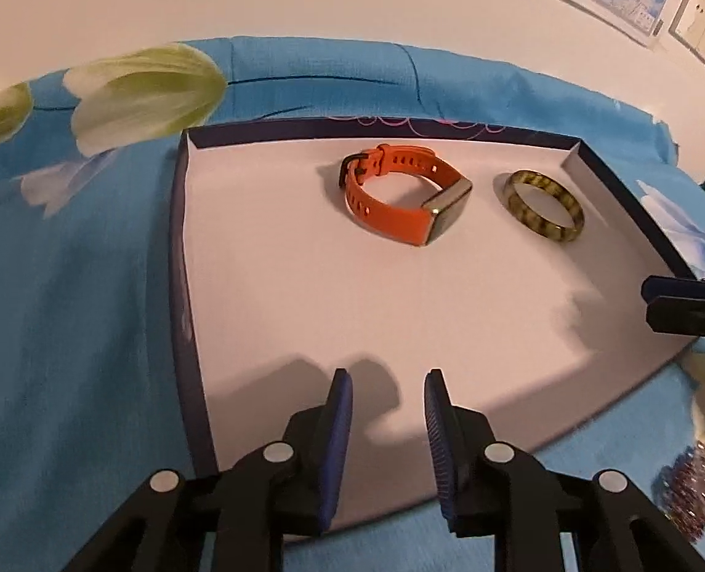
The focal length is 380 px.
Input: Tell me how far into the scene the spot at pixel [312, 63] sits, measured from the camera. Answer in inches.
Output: 9.6 inches.
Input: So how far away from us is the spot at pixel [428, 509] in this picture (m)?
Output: 0.112 meters.
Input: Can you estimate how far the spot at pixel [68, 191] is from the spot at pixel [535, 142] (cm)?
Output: 31.7 centimeters.
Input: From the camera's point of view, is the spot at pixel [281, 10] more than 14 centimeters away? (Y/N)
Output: Y.
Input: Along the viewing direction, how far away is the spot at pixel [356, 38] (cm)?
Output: 25.3 centimeters.
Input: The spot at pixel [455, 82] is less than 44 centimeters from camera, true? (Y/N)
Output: Y.
